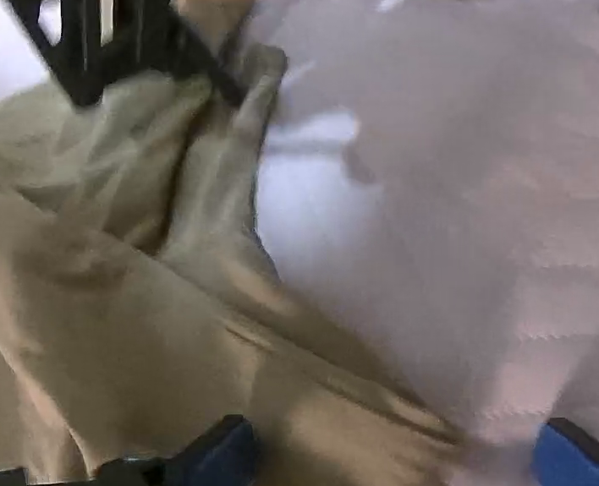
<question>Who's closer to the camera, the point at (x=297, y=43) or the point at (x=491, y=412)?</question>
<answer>point at (x=491, y=412)</answer>
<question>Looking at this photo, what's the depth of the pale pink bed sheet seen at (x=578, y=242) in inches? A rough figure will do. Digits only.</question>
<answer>7</answer>
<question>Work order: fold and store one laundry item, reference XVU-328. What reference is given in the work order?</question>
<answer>XVU-328</answer>
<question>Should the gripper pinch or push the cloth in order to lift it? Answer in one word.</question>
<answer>Pinch</answer>
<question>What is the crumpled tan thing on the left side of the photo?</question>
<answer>It is a piece of fabric, possibly a garment.</answer>
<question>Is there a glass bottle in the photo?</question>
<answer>No, there isn't.</answer>
